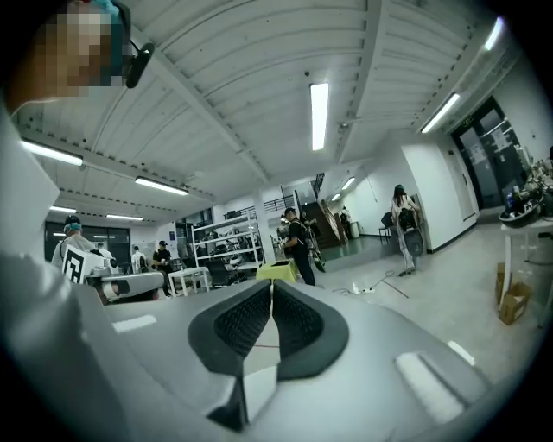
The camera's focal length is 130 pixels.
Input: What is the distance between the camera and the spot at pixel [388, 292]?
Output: approximately 1.525 m
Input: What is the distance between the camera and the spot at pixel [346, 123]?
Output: approximately 1.782 m
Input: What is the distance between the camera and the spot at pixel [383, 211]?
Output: approximately 3.638 m
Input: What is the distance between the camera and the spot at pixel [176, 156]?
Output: approximately 2.103 m
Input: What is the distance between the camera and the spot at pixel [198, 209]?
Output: approximately 4.613 m
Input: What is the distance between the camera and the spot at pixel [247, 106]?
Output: approximately 1.575 m
